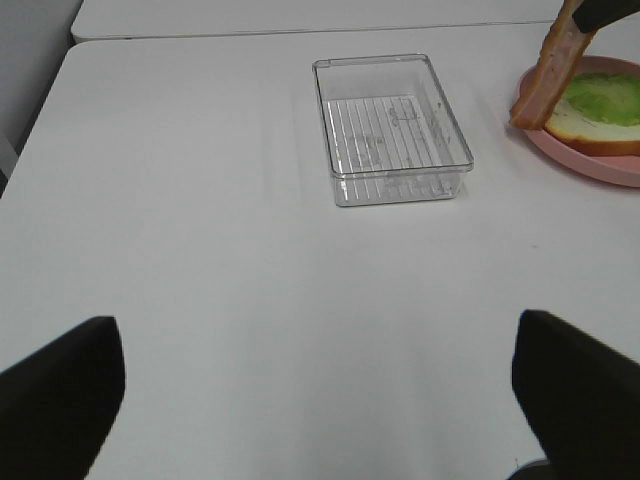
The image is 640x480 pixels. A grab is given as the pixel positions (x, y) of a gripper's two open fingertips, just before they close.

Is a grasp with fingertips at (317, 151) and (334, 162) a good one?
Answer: No

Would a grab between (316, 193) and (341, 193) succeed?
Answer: No

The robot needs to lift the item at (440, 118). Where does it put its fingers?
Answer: [[314, 157], [337, 156]]

